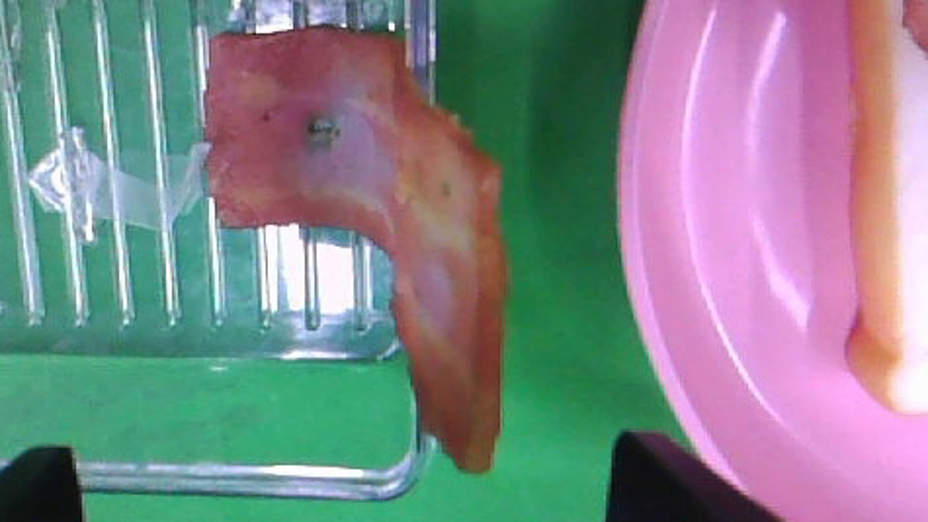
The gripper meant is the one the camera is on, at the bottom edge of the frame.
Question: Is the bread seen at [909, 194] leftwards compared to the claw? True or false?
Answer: false

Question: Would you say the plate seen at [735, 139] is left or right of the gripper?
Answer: Confirmed: right.

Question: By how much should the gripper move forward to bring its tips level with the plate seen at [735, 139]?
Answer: Still 8.2 cm.

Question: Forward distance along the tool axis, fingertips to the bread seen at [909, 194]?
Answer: Still 6.4 cm.

